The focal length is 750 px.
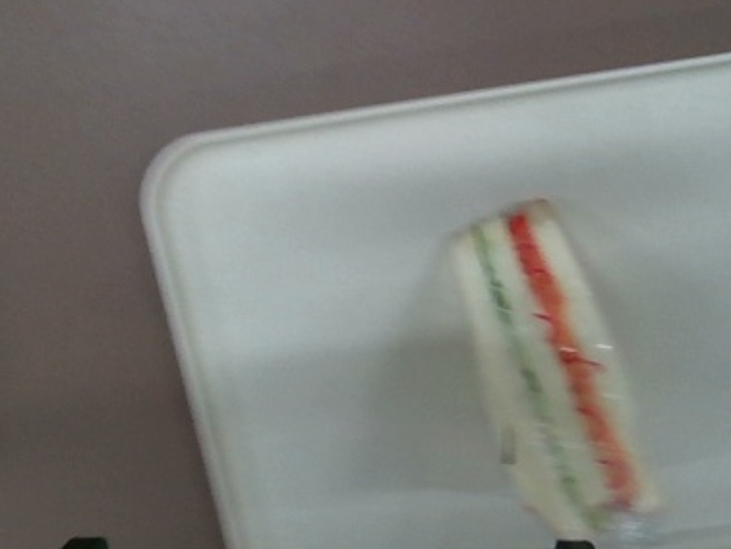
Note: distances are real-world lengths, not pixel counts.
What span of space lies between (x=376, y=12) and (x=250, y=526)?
0.268 meters

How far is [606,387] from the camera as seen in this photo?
30.0 centimetres

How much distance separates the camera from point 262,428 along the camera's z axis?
1.265 ft

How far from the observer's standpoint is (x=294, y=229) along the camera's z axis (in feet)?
1.173

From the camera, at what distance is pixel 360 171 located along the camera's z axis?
0.349m

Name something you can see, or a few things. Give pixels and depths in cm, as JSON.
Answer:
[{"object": "sandwich", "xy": [554, 375], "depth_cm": 30.6}, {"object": "cream tray", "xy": [333, 277], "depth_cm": 36.3}]

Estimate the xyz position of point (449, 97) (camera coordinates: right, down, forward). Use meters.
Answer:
(0.038, -0.079, 0.337)

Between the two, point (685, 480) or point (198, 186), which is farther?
point (685, 480)

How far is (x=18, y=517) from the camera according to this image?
15.93 inches

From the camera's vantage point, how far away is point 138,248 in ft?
1.192

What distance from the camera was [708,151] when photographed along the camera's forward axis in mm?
342

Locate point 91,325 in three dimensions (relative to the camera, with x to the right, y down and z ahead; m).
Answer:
(-0.135, 0.026, 0.374)

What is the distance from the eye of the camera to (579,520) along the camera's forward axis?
288mm

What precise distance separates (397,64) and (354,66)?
19 millimetres

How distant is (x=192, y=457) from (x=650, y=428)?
0.239 metres

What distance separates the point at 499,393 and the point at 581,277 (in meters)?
0.064

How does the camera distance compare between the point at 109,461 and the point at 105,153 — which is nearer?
the point at 105,153

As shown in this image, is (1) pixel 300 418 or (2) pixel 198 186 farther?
(1) pixel 300 418
